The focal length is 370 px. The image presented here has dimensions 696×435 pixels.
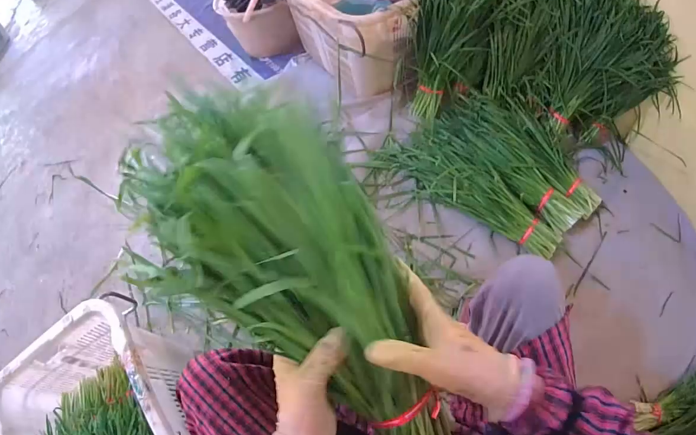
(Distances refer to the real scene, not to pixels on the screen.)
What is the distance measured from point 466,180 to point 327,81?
560mm

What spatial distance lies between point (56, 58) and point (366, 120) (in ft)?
6.729

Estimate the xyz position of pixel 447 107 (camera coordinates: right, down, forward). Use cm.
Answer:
(29.6, -31.9, 100.7)

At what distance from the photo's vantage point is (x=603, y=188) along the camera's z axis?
0.891m

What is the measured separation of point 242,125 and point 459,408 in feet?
1.363

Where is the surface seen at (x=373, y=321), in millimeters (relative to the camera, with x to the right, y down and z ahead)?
(20, 79, 270)

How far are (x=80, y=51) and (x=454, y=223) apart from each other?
7.088 feet

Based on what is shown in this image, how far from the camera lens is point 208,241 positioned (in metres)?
0.275

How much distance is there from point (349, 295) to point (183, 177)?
6.35 inches

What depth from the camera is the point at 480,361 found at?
0.875 ft

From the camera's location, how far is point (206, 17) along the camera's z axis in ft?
4.595

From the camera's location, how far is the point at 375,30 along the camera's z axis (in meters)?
0.852

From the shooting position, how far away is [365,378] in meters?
0.292

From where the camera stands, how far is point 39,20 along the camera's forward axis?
205.6 centimetres

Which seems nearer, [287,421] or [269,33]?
[287,421]

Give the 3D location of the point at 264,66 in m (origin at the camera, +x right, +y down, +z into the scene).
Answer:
(-0.295, -0.560, 1.237)

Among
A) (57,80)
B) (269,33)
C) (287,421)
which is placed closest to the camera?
(287,421)

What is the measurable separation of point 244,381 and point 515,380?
1.021ft

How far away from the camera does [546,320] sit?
1.204 ft

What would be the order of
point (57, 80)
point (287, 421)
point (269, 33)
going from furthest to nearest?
point (57, 80), point (269, 33), point (287, 421)

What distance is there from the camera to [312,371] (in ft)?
0.900
